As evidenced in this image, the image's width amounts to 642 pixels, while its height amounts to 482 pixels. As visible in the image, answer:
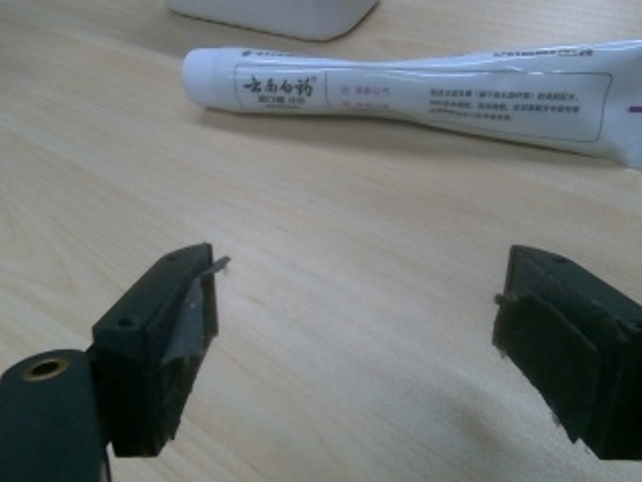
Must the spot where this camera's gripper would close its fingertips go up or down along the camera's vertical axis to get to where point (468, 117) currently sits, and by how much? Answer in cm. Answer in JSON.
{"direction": "up", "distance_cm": 5.5}

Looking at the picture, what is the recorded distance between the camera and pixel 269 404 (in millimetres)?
135

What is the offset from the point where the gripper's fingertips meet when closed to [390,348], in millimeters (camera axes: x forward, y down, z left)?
(28, 28, -14)

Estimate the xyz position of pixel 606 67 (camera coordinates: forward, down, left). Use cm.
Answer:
(15.2, -6.1, -10.0)

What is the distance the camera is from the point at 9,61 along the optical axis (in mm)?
285

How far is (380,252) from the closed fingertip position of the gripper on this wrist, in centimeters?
5.1

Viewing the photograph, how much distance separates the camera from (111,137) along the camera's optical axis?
222 mm

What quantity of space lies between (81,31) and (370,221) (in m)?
0.26

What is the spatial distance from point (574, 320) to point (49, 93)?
29.1 centimetres

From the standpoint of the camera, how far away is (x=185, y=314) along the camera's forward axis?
7.9 cm

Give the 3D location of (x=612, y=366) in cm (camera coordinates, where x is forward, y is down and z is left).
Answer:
(6.5, 1.9, -4.4)

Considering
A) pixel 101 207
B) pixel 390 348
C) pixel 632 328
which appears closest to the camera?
pixel 632 328

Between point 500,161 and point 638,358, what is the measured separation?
127 millimetres

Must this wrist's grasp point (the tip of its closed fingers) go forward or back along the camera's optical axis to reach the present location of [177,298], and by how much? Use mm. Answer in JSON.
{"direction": "back", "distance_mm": 37}

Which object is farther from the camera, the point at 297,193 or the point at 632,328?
the point at 297,193

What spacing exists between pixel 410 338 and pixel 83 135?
0.644ft

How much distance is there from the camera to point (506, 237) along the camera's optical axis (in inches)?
6.19

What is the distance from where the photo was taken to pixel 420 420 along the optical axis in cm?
12.7

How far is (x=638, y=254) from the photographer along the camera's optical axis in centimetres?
14.7

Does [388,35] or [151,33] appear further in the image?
[151,33]

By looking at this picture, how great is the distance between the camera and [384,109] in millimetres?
183

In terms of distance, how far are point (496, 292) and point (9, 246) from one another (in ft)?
0.66

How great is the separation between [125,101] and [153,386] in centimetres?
21.6

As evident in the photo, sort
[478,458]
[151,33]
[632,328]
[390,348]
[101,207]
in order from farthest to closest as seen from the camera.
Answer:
[151,33] > [101,207] > [390,348] > [478,458] > [632,328]

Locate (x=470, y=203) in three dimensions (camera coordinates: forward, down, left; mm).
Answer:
(168, -14, -58)

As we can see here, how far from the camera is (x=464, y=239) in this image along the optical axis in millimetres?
159

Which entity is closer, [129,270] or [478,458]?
[478,458]
